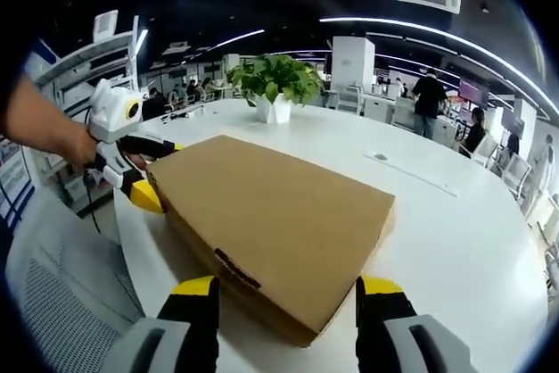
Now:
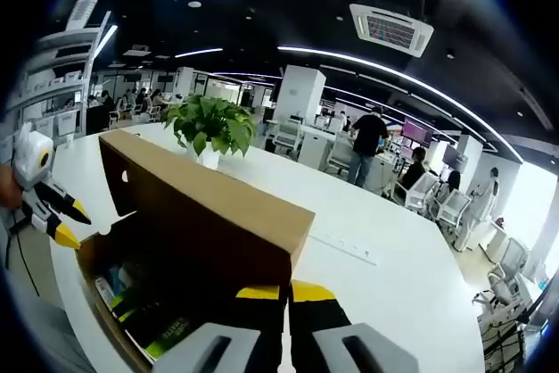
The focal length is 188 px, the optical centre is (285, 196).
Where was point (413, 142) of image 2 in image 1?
[471, 103]
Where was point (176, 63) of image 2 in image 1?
[220, 52]
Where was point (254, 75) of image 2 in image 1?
[302, 51]
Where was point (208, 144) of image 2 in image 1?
[279, 94]
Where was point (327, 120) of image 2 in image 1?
[384, 88]
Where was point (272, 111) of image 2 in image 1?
[328, 83]
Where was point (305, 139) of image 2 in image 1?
[366, 106]
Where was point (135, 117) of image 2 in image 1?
[190, 106]
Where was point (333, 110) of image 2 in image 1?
[389, 78]
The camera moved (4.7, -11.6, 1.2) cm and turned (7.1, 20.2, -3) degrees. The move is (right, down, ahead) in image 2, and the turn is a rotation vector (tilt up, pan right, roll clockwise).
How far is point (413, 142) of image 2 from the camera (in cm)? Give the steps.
Same point in image 1: (471, 103)
Lens distortion: too large to triangulate
Depth ≈ 263.6 cm
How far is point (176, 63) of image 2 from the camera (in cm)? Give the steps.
Same point in image 1: (220, 52)
Lens distortion: too large to triangulate
Depth ≈ 486.2 cm
